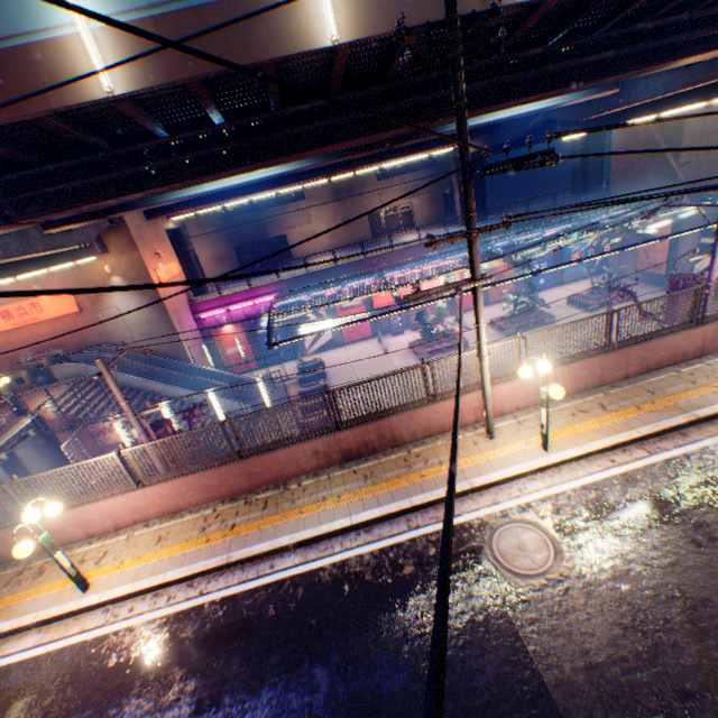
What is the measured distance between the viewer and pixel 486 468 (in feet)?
27.4

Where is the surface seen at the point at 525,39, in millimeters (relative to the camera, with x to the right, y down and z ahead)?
(5308, -10169, 11438)

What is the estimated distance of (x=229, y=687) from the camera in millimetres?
5770

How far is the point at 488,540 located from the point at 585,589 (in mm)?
1642

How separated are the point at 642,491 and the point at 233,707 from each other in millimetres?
8208

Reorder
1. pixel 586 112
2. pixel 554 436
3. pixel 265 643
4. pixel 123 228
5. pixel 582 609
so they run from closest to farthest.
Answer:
pixel 582 609 → pixel 265 643 → pixel 554 436 → pixel 586 112 → pixel 123 228

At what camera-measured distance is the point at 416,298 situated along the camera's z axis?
23.9 ft

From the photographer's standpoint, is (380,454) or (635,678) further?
(380,454)

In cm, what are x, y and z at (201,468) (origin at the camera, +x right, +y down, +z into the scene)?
(-391, 271, 890)

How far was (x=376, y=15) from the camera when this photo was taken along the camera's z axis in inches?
312

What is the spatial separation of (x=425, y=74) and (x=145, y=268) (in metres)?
21.0

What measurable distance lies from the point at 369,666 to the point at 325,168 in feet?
93.4

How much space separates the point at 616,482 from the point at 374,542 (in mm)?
5200

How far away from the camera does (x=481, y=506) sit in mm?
7691

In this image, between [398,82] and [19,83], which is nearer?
[19,83]

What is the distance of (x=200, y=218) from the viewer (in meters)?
45.6

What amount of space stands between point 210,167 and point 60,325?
21.0 meters

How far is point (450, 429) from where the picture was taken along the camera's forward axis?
9.72 m

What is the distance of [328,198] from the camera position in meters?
47.0

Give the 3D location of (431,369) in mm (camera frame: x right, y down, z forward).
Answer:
(1787, 263, 8867)

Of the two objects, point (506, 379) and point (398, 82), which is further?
point (398, 82)

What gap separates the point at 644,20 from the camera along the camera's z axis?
11539 millimetres

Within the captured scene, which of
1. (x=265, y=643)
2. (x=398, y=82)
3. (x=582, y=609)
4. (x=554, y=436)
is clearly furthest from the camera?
(x=398, y=82)
